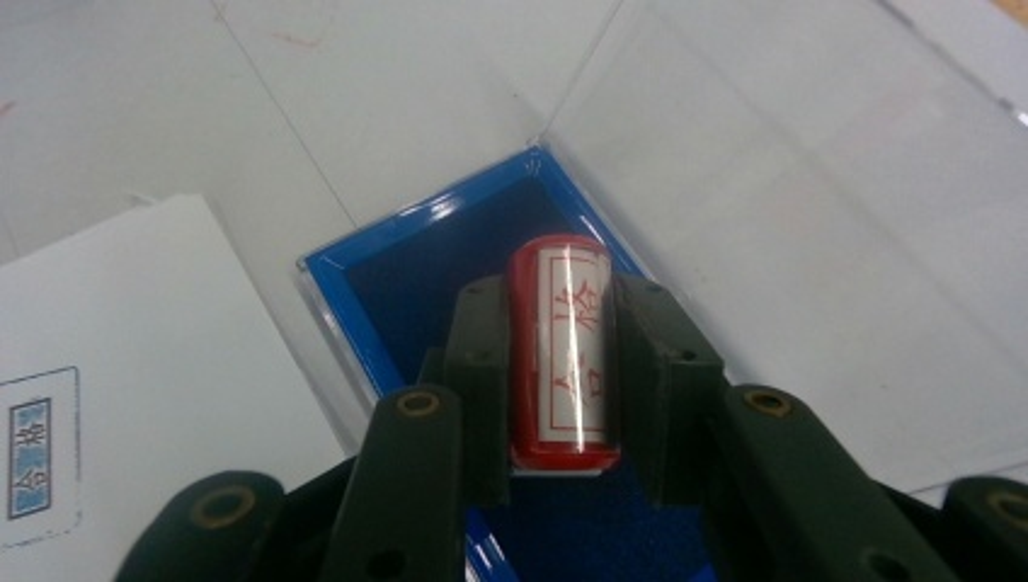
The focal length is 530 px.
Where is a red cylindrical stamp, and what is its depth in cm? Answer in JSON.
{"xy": [558, 272], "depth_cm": 9.3}
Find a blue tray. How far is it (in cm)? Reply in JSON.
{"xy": [580, 529], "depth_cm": 12.9}
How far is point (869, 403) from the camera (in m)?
0.16
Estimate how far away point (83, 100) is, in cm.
18.5
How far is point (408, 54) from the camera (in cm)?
20.4
